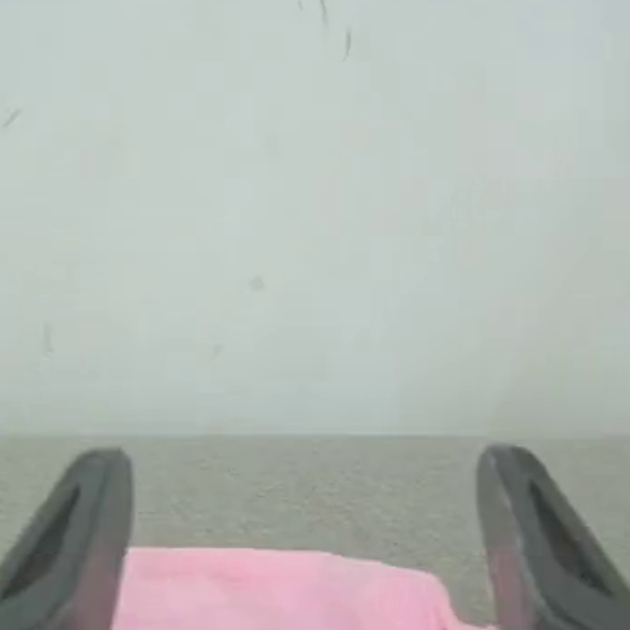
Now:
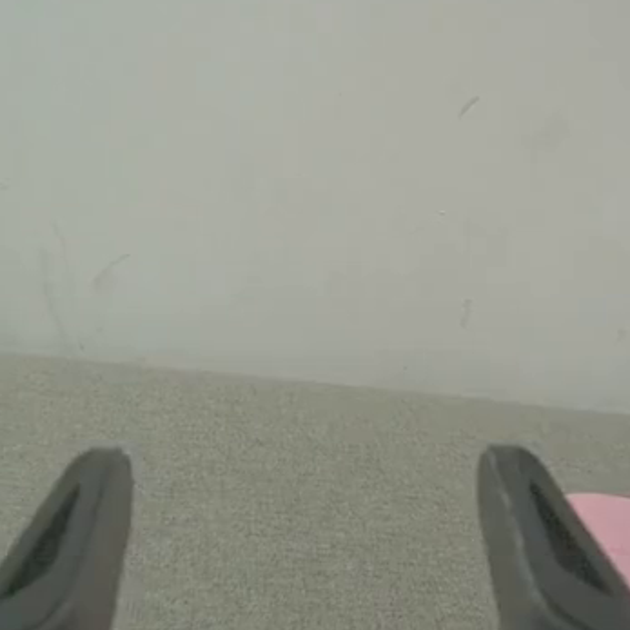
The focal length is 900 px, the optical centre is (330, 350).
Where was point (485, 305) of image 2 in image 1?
[68, 331]
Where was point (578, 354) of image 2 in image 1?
[176, 374]
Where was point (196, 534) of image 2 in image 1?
out of view
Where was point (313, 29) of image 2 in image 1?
out of view
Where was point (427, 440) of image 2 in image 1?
out of view
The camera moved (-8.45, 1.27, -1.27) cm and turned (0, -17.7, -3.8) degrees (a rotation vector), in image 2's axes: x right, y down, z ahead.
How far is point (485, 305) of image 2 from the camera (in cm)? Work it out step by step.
Match in image 1: (68, 331)
Lens distortion: small
Corrected for the turn = (68, 331) rotated by (0, 17.7, 3.8) degrees = (355, 324)
Parallax in x = 355 - 485 = -130 px
Pixels from centre = 355 - 330 = 25 px
Depth = (focal length * move right - pixels from centre * move ahead) / parallax = (900 * (-8.45) - 25 * (-1.27)) / (-130) = (-7605 - (-31.75)) / (-130) = -7573.25 / (-130) = 58.3 cm
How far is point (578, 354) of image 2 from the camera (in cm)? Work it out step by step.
Match in image 1: (176, 374)
Lens distortion: small
Corrected for the turn = (176, 374) rotated by (0, 17.7, 3.8) degrees = (455, 373)
Parallax in x = 455 - 578 = -123 px
Pixels from centre = 455 - 330 = 125 px
Depth = (focal length * move right - pixels from centre * move ahead) / parallax = (900 * (-8.45) - 125 * (-1.27)) / (-123) = (-7605 - (-158.75)) / (-123) = -7446.25 / (-123) = 60.5 cm
